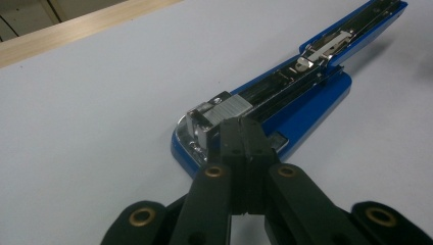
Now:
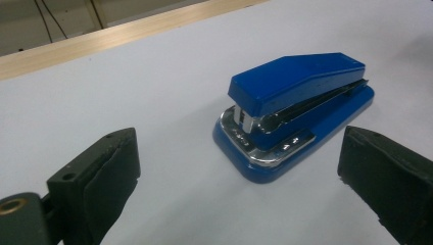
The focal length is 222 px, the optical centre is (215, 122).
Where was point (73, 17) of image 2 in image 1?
[25, 15]
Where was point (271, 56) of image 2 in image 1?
[236, 46]
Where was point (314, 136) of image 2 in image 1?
[287, 140]
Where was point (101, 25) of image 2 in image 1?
[61, 22]
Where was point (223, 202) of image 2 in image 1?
hidden
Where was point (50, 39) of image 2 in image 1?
[1, 41]
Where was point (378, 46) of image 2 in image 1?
hidden
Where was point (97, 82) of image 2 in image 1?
[28, 93]
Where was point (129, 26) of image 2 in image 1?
[75, 21]
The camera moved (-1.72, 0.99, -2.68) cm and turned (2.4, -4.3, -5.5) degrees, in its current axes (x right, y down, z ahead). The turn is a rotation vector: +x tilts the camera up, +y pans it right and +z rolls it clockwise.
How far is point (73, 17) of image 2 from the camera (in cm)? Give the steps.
Match in image 1: (25, 15)
Lens distortion: small
Corrected for the turn = (25, 15) rotated by (-2.4, 4.3, 5.5) degrees = (65, 16)
Disparity in x = 65 - 73 = -8 px, too small to triangulate
Depth by eye ≈ 110.3 cm
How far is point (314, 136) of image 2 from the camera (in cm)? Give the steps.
Match in image 1: (287, 140)
Lens distortion: small
Corrected for the turn = (287, 140) rotated by (-2.4, 4.3, 5.5) degrees = (304, 158)
Disparity in y = 158 - 136 = 22 px
Pixels from centre = 158 - 122 = 36 px
Depth = (focal length × move down - pixels from centre × move ahead) / disparity = (222 × 0.99 - 36 × (-2.68)) / 22 = (219.78 - (-96.48)) / 22 = 316.26 / 22 = 14.4 cm
